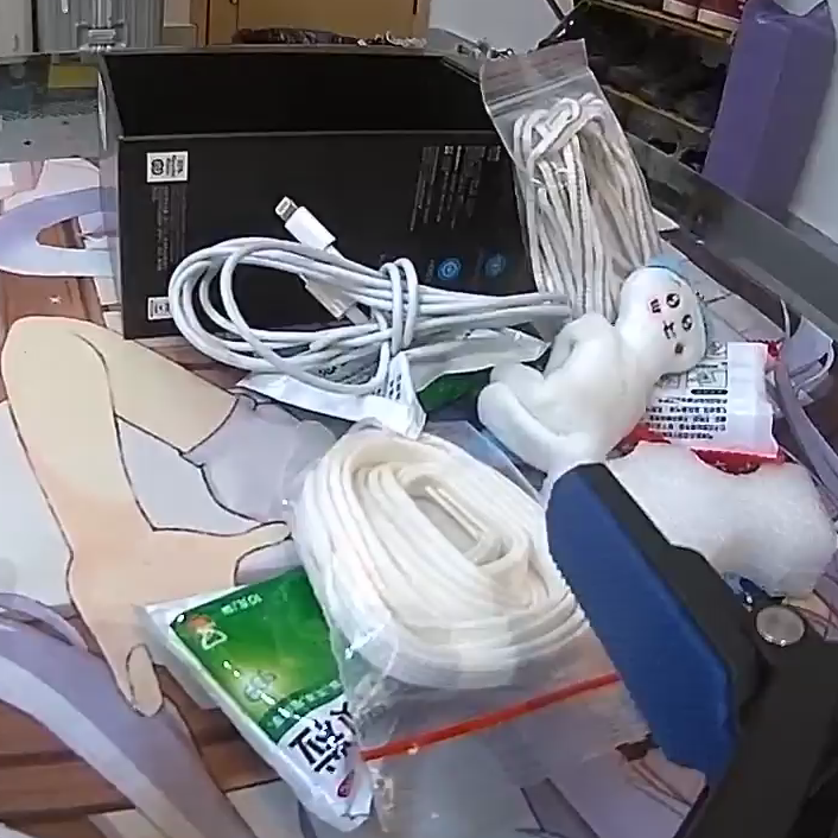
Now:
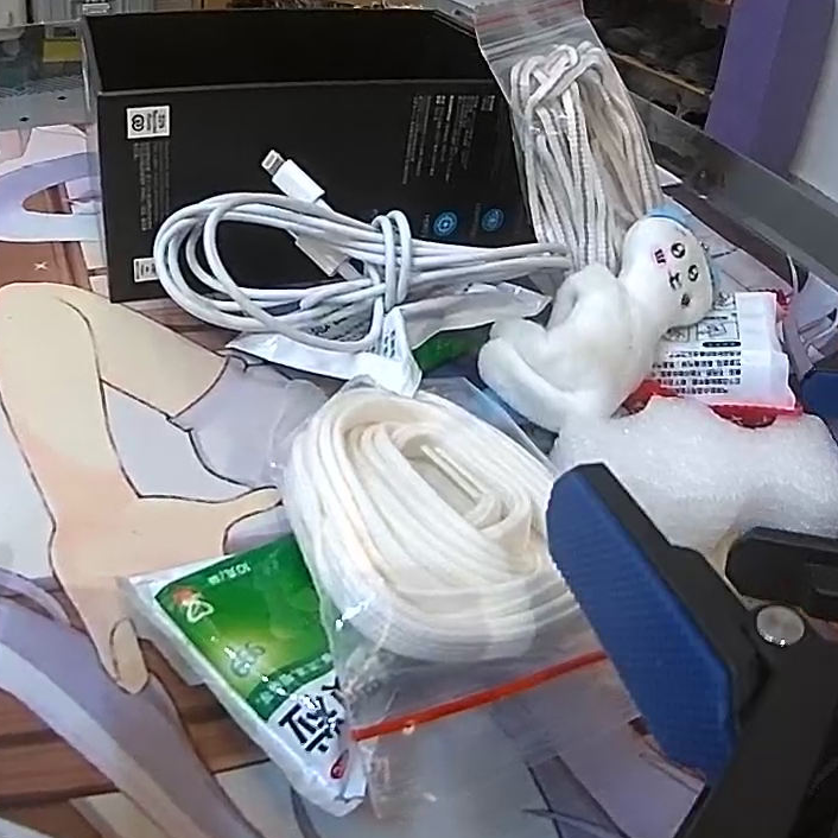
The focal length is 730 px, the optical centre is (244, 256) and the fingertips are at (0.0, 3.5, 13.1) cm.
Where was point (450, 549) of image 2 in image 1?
[452, 584]
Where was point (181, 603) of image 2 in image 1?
[195, 631]
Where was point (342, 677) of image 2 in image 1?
[350, 702]
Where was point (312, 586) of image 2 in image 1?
[322, 617]
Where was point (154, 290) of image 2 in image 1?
[167, 328]
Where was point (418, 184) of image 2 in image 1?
[424, 231]
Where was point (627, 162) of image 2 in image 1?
[626, 211]
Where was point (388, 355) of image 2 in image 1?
[394, 398]
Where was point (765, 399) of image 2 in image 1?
[748, 447]
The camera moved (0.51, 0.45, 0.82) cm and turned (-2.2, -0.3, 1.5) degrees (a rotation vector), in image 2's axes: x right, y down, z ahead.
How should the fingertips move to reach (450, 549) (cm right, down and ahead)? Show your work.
In image 1: (452, 584)
Lens distortion: too large to triangulate
Estimated depth ≈ 12.7 cm
Right of the camera ≈ 3.9 cm
Down from the camera ≈ 5.6 cm
Offset = (right, down, depth) - fingertips = (3.9, 5.6, 12.7) - (0.0, 3.5, 13.1) = (3.9, 2.1, -0.4) cm
Between the fingers? no
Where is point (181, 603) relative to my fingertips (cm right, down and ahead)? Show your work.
In image 1: (195, 631)
Lens distortion: large, but it has little effect on this depth
With the camera's turn undone = (195, 631) rotated by (2.2, 0.3, -1.5) degrees = (209, 597)
Shift in x = 209 - 181 = 28 px
Pixels from centre = 209 - 244 = -35 px
Depth = (focal length · move right - pixels from centre · move ahead) / shift = (730 · 0.51 - (-35) · 0.82) / 28 = (372.3 - (-28.7)) / 28 = 401 / 28 = 14.3 cm
Right of the camera ≈ -1.4 cm
Down from the camera ≈ 7.4 cm
Offset = (right, down, depth) - fingertips = (-1.4, 7.4, 14.3) - (0.0, 3.5, 13.1) = (-1.4, 3.9, 1.2) cm
Between the fingers? no
